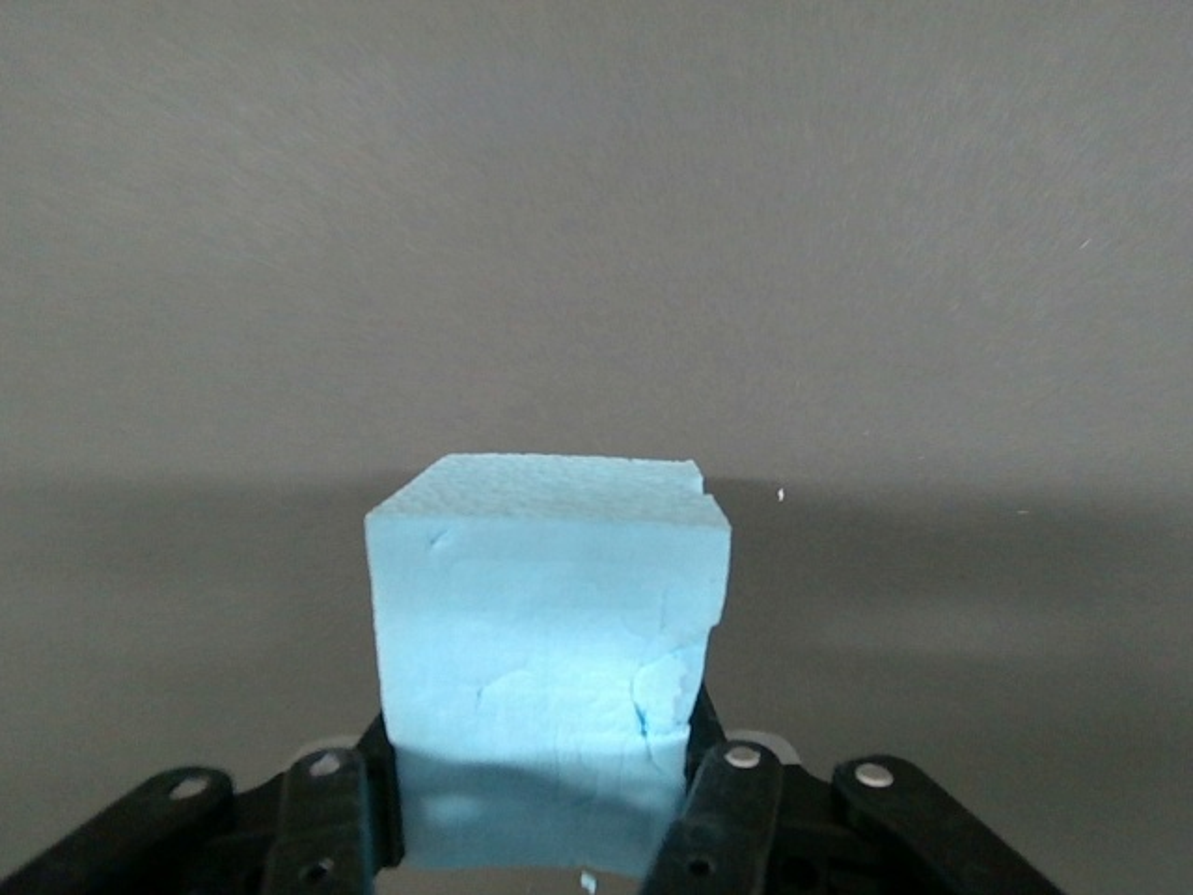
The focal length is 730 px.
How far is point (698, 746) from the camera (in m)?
0.126
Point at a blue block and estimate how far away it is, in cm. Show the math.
Position in the image: (548, 588)
Endpoints: (377, 655), (701, 670)
Span in pixels = sqrt((701 - 377)^2 + (670 - 655)^2) = 324 px
Real span ≈ 5.3 cm
Depth = focal length * real span / span in pixels = 730 * 5.3 / 324 = 11.9 cm
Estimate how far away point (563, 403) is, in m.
0.223
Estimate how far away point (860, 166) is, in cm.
20.8
